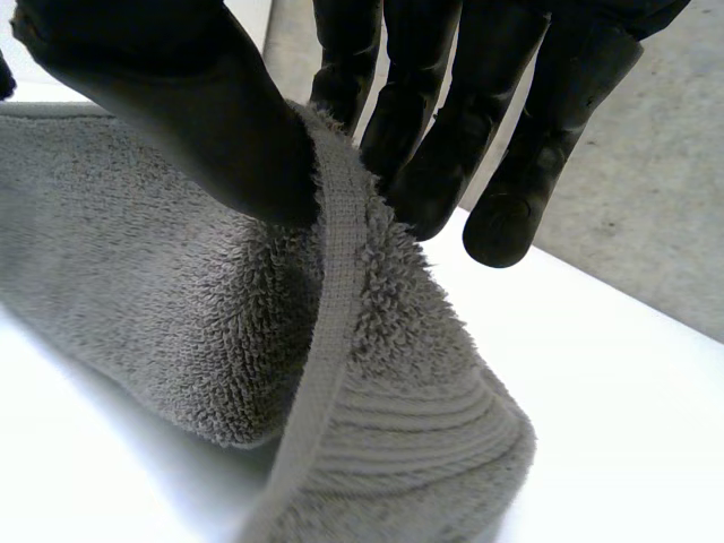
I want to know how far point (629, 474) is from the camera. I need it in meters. ~0.292 meters.
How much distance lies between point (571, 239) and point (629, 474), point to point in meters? ~0.435 meters.
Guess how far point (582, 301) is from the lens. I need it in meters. ~0.560 meters.
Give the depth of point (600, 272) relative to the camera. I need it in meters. ~0.645 meters.
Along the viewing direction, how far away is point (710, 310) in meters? ~0.571 meters.
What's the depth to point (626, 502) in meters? ~0.269 meters.
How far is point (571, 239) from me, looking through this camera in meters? ~0.662 meters.
